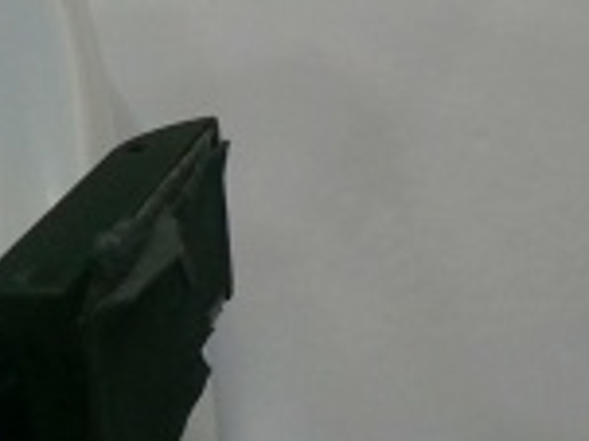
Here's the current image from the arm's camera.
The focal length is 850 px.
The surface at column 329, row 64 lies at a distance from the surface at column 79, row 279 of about 6.4 inches.
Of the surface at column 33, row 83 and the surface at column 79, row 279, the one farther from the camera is the surface at column 33, row 83.
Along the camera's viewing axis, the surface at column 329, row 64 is 8.9 inches out.
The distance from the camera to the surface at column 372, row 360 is 7.2 inches.
